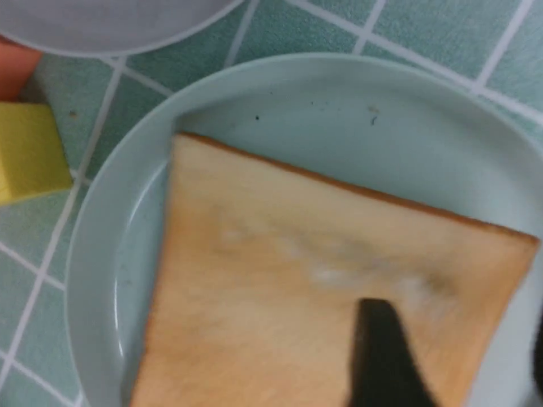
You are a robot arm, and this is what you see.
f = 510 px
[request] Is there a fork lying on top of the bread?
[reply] No, there isn't.
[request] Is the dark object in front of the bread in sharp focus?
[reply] No, the dark object is blurry.
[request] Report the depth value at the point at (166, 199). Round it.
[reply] ~20 cm
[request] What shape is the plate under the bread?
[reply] The plate is round.
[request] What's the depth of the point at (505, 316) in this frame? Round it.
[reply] ~17 cm
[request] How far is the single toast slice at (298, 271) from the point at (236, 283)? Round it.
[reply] ~2 cm
